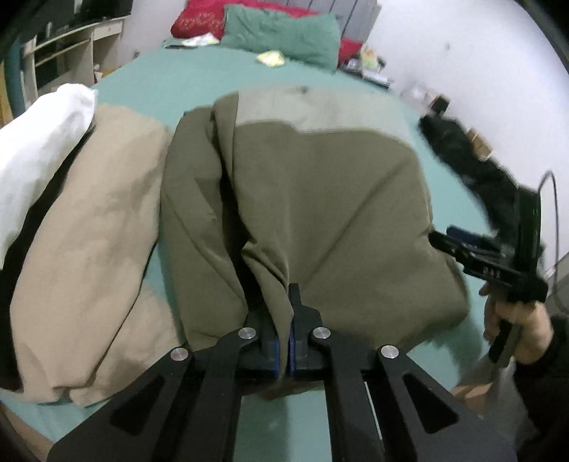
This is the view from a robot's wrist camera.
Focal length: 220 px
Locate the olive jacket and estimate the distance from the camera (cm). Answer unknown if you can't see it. (320, 213), 13.8 centimetres
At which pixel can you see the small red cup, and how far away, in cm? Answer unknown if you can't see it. unknown
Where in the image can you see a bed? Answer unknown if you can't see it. (213, 74)
